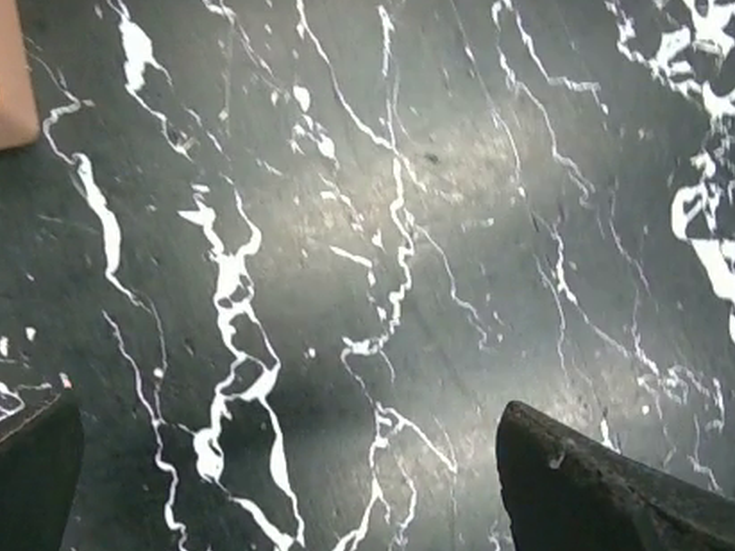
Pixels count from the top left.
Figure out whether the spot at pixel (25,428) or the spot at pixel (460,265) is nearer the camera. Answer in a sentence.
The spot at pixel (25,428) is closer.
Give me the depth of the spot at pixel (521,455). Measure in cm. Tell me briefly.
Somewhere near 13.2 cm.
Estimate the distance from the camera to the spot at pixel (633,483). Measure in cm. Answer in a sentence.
I'd say 9.7 cm.
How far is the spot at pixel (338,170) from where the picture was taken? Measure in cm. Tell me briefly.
Roughly 28.3 cm from the viewpoint.
